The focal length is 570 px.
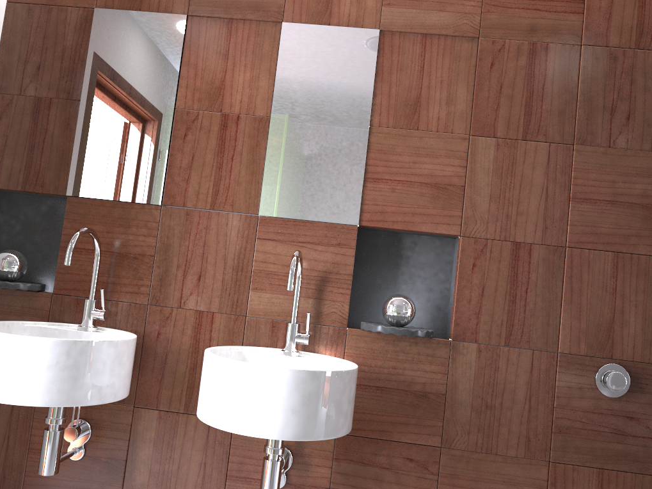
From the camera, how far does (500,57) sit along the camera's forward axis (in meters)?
1.79

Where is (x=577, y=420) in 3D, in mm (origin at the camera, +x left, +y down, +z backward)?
(-739, 516, -1667)

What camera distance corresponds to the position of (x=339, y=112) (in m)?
1.80

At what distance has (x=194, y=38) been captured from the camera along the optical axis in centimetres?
186

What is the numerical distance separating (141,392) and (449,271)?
3.45ft

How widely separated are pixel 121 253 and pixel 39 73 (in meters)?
0.67

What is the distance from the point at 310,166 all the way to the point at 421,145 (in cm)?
36

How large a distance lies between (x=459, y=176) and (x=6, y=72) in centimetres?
153

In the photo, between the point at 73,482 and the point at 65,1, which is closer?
the point at 73,482

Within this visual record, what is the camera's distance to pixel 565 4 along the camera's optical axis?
179cm

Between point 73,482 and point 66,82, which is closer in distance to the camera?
point 73,482

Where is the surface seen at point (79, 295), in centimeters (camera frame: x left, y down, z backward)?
(78, 16, -181)

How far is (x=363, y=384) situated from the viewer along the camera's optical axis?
1.72 meters

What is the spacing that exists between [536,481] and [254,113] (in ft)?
4.62

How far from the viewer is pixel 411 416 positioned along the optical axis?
5.59 ft

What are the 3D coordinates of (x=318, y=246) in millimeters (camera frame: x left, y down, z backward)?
(22, 5, -1770)

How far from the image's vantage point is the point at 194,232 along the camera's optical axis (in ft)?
5.91

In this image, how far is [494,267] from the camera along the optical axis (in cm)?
173

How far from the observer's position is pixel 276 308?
1760 mm

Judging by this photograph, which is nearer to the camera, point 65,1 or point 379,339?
point 379,339

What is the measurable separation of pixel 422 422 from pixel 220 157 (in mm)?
1032
